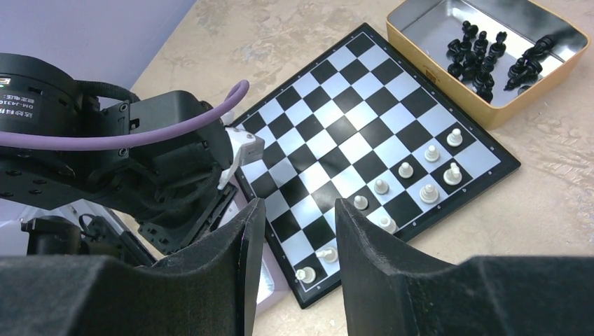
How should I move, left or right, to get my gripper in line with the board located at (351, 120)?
right
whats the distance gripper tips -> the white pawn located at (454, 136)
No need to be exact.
0.25 meters
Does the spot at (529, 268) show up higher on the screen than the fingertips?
no
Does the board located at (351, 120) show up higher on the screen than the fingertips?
yes
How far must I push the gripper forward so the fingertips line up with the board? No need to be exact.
0.22 meters
